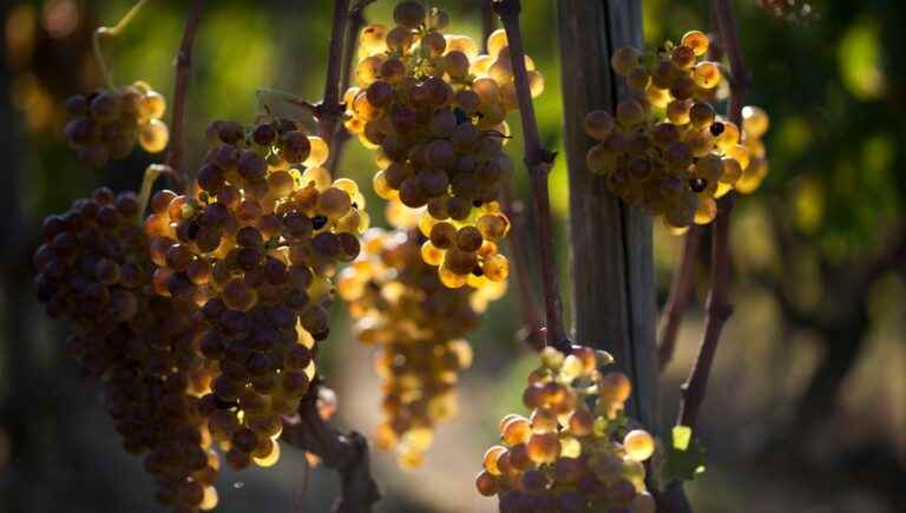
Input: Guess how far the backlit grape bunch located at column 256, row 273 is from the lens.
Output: 1008 mm
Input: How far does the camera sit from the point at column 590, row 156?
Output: 1051 mm
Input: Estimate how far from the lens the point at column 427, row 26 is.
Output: 1033 mm
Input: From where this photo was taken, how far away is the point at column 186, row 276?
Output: 1033 mm
